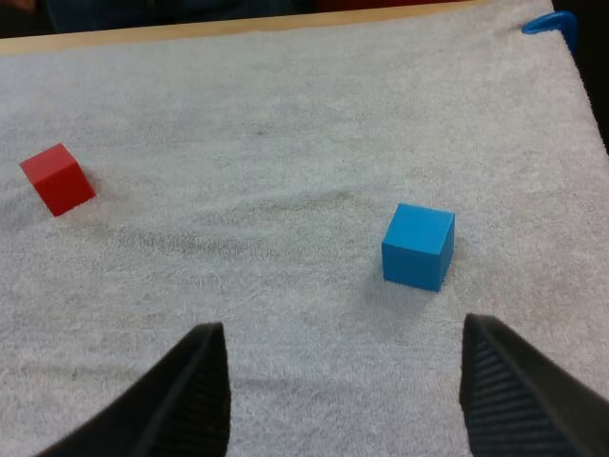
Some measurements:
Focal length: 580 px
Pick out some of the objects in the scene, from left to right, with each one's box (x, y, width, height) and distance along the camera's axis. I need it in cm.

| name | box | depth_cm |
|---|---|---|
| red cube | [20, 144, 75, 72] | 49.3 |
| blue cube | [382, 204, 73, 87] | 38.0 |
| blue plastic clamp | [521, 11, 58, 42] | 61.3 |

